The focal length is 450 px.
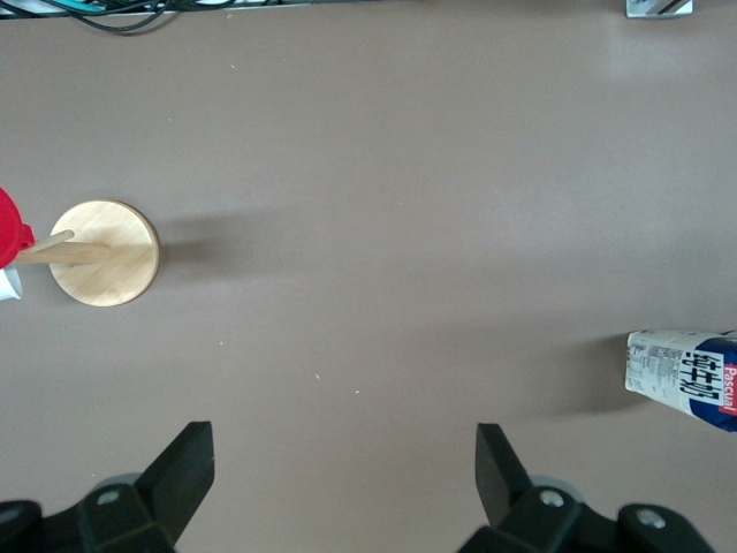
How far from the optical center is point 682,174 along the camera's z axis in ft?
1.814

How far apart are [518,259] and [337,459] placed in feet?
1.099

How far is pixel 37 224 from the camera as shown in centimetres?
52.9

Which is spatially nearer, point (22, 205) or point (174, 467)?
point (174, 467)

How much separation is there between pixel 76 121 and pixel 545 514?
0.626 meters

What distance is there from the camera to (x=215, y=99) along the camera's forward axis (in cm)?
52.9

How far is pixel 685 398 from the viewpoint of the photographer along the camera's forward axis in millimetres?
460

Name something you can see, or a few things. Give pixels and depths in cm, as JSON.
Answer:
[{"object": "milk", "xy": [685, 376], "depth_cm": 45.9}]

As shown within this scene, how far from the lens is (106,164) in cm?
52.9

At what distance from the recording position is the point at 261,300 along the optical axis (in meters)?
0.543

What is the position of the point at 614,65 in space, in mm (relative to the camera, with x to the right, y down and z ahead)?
(298, -266, 543)

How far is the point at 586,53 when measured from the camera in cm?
54.1

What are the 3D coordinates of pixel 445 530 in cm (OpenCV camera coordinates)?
(9.3, 31.8, 56.7)

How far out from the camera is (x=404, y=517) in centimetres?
56.4

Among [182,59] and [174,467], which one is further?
[182,59]

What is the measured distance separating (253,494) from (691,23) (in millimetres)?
795

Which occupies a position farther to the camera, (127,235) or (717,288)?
(717,288)

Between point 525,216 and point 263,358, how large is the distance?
1.205 feet
